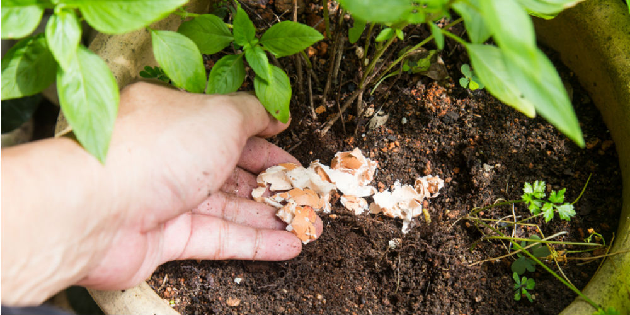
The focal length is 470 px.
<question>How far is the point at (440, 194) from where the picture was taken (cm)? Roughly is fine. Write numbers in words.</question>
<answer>Twenty-four centimetres.</answer>
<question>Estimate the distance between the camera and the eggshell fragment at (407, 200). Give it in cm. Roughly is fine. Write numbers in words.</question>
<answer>Twenty-three centimetres.</answer>
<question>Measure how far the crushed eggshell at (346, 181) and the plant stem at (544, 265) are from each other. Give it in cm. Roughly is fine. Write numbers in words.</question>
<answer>Nine centimetres.</answer>
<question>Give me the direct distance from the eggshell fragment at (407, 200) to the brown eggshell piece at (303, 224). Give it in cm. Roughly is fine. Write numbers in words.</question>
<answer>Five centimetres.</answer>
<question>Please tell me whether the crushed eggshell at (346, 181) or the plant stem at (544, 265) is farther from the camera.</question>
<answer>The crushed eggshell.</answer>
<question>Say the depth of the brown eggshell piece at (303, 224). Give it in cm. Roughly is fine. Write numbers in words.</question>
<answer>Twenty-three centimetres.</answer>
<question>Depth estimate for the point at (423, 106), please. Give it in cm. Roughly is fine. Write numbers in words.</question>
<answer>Twenty-five centimetres.</answer>
